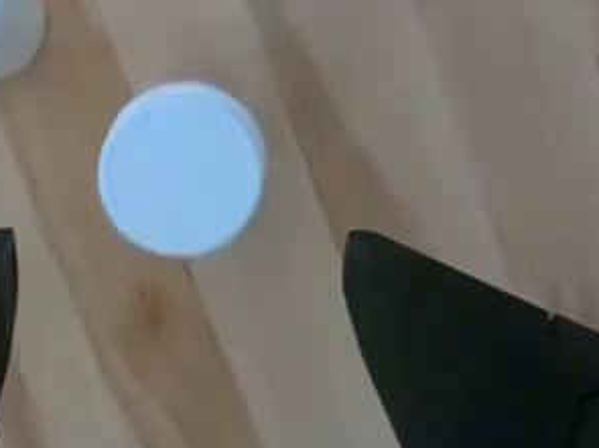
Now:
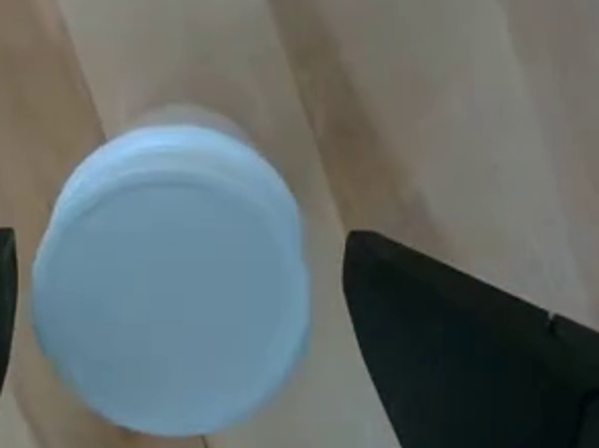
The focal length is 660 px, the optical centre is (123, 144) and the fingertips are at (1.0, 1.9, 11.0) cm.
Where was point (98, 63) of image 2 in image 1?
[132, 53]
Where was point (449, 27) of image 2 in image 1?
[383, 36]
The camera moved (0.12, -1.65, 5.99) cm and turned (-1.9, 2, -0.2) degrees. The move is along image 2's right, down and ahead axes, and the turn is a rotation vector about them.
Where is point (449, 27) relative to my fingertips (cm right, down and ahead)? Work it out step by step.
In image 1: (383, 36)
Lens distortion: small
Without the rotation = (383, 36) rotated by (1.9, -2, 0.2) degrees = (359, 16)
Shift in x = 359 - 449 = -90 px
Pixels from centre = 359 - 123 = 236 px
Depth = (focal length * move right - pixels from centre * move ahead) / shift = (660 * 0.12 - 236 * 5.99) / (-90) = (79.2 - 1413.64) / (-90) = -1334.44 / (-90) = 14.8 cm
Right of the camera = (x - centre x) * depth / focal length = (449 - 123) * 14.8 / 660 = 7.3 cm
Down from the camera = (y - centre y) * depth / focal length = (27 - 144) * 14.8 / 660 = -2.6 cm
From the fingertips = (right, down, depth) - fingertips = (7.3, -2.6, 14.8) - (1.0, 1.9, 11.0) = (6.3, -4.5, 3.8) cm
Is that point where the fingertips would close? no
